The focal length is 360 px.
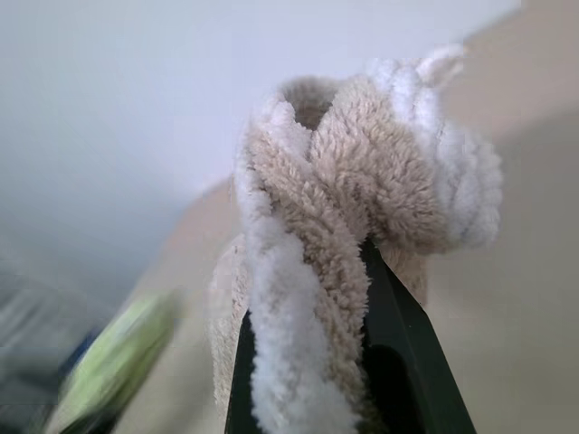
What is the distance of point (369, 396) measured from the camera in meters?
0.061

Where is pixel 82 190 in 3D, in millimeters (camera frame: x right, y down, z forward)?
(-528, -66, 925)

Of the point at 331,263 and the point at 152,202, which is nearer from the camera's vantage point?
the point at 331,263

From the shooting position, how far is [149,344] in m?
0.438

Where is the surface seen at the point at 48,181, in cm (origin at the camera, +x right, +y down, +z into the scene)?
(-62.3, -9.1, 93.1)

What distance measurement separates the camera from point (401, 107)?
0.074 metres

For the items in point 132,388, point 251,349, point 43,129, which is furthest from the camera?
point 43,129

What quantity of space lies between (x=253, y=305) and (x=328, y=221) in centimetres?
2.0

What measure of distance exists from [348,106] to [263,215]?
0.105 ft

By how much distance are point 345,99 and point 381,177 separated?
2.1 cm

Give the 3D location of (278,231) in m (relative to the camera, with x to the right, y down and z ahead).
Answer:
(-0.001, 0.003, 0.063)

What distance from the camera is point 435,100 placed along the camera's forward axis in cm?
7.5

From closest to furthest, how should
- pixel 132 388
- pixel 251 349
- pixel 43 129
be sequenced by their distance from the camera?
pixel 251 349
pixel 132 388
pixel 43 129

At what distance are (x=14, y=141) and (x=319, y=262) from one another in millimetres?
1040

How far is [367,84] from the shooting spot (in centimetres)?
8.0

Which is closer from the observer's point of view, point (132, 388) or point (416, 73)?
point (416, 73)

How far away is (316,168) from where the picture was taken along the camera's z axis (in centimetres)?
7.1

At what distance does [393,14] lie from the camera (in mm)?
420

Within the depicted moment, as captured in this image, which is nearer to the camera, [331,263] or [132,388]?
[331,263]

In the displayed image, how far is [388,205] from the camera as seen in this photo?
0.073 m

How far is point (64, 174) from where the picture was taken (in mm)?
893

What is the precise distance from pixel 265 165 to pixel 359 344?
0.037m

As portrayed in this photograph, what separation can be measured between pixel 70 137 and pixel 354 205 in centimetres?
90.6
